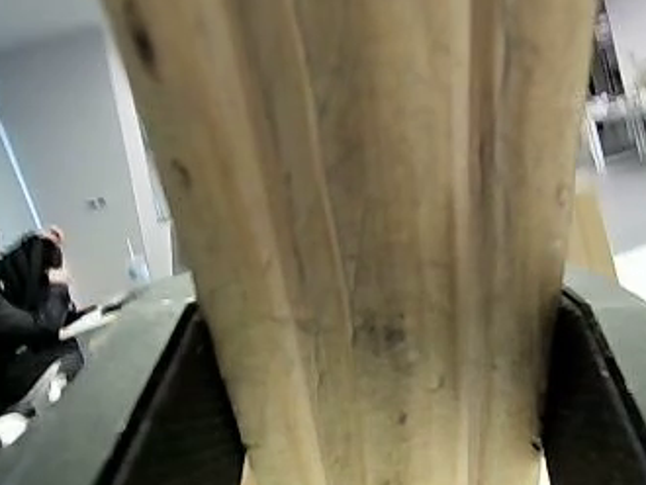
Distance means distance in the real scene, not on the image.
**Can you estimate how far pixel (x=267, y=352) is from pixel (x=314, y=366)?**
0.006 m

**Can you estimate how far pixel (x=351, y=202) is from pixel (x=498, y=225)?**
0.016 m

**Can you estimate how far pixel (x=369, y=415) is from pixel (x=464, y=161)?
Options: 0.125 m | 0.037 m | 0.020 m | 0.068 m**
0.037 m

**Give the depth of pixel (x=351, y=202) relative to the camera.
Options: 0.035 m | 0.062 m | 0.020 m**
0.062 m

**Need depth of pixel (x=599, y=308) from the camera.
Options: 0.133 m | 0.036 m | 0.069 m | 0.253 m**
0.069 m

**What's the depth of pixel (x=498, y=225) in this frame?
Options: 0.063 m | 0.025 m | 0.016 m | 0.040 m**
0.063 m

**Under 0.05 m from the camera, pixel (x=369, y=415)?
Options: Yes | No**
No

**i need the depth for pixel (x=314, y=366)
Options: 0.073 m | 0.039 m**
0.073 m

